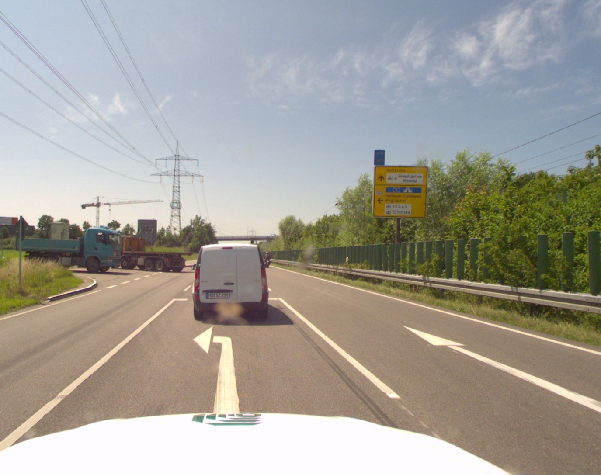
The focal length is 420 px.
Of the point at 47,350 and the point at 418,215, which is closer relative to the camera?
the point at 47,350

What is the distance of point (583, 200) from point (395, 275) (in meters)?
6.29

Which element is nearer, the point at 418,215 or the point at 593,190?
the point at 593,190

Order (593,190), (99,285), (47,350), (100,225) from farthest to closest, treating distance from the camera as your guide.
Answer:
(100,225), (99,285), (593,190), (47,350)

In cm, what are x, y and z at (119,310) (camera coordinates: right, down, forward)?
(-500, 198, 1088)

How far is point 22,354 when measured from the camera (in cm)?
582

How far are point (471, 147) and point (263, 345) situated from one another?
18.1 metres

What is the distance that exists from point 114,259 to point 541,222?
26.1m

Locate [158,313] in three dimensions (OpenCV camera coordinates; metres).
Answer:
(-3.65, 1.94, 10.31)

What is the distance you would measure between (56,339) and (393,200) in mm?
17688

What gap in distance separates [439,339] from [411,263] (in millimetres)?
9355

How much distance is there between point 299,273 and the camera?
31598 millimetres

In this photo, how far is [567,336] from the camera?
8.54m

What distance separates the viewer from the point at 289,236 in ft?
211

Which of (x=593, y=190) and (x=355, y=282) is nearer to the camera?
(x=593, y=190)

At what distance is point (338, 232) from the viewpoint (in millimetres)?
39435

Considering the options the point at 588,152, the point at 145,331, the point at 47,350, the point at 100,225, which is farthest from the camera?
the point at 100,225

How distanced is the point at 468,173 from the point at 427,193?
200 centimetres

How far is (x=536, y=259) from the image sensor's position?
35.0ft

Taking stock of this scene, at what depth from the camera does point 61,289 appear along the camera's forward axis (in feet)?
49.0

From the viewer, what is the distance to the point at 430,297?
14.1 m

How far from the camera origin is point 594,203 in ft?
43.2

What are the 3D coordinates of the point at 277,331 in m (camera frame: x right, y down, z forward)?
(-0.50, 1.81, 8.21)
